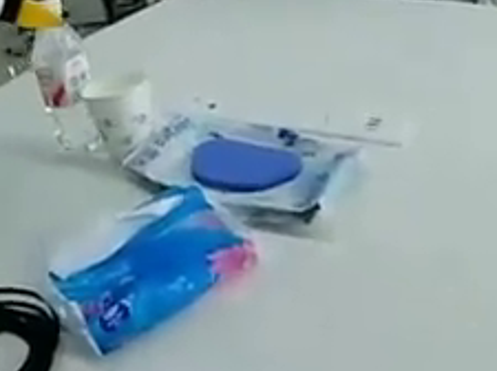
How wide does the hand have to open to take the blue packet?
Edge to edge, the blue packet spans 3.1 inches.
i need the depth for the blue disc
The blue disc sits 17.3 inches from the camera.
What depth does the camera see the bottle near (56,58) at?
The camera's distance to the bottle near (56,58) comes out to 17.6 inches.
